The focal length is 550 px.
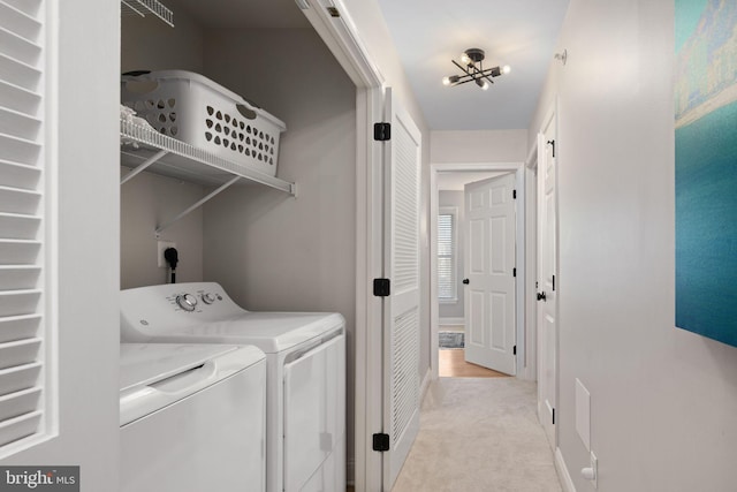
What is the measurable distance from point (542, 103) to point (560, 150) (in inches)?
45.0

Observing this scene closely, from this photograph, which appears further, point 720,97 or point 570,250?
point 570,250

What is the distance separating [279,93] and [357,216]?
29.4 inches

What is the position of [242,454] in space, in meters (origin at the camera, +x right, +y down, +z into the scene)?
(-0.34, 0.56, 1.47)

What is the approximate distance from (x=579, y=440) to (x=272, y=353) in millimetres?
1513

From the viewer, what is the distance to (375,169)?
2.66m

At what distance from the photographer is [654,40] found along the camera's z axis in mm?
1378

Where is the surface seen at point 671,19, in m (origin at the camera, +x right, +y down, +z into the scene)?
(0.69, -0.51, 1.24)

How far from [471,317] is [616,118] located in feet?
15.2

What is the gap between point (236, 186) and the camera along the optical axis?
273 centimetres

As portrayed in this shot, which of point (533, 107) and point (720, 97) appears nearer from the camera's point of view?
point (720, 97)

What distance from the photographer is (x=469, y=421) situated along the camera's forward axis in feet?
12.9

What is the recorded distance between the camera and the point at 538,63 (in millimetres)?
3613

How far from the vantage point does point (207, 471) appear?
1271mm

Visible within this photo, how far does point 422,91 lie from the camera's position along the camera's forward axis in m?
4.23

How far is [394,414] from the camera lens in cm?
283

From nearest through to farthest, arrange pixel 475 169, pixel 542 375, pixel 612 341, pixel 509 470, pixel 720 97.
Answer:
pixel 720 97
pixel 612 341
pixel 509 470
pixel 542 375
pixel 475 169

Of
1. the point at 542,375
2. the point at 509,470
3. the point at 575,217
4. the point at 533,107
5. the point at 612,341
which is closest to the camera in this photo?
the point at 612,341

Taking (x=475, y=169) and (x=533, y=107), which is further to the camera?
(x=475, y=169)

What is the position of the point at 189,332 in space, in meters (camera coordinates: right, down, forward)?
(-0.61, 0.29, 1.87)

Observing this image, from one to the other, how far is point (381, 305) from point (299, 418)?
0.91 m

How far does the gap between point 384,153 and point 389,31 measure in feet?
2.99

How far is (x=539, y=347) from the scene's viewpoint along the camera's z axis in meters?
4.05
